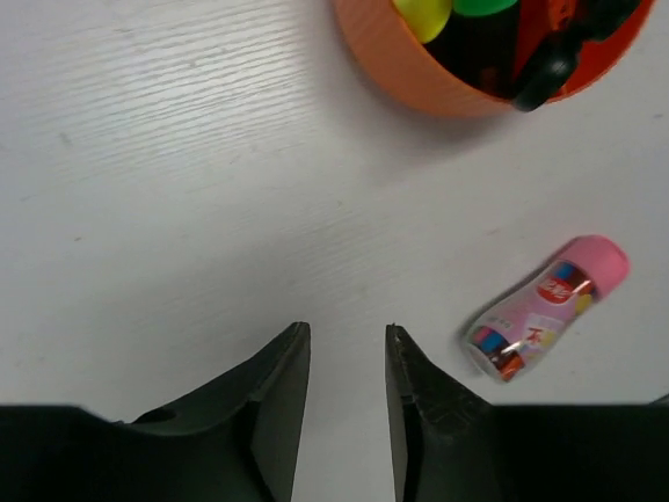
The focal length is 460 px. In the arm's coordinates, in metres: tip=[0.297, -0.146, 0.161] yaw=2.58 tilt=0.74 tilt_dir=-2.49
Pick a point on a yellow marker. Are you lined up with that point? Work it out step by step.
Yellow marker: pixel (431, 22)
Where the gripper would land if lowered vertically: (284, 264)
Error right in the picture: about 0.053 m
Error up in the picture: about 0.115 m
Picture right, in the arm's axes = (cos(yaw), sin(yaw)) = (cos(2.58), sin(2.58)) = (-0.846, 0.533)
Picture up, in the arm's axes = (-sin(yaw), cos(yaw)) = (-0.533, -0.846)
Move = error right * picture right + error up * picture up = 0.053 * (-0.846, 0.533) + 0.115 * (-0.533, -0.846) = (-0.106, -0.069) m
New position = tip + move = (0.297, -0.146) + (-0.106, -0.069) = (0.191, -0.215) m
Length of the move = sqrt((-0.106)^2 + (-0.069)^2) = 0.126 m
Lined up (within 0.02 m)? 0.126 >= 0.02, so no
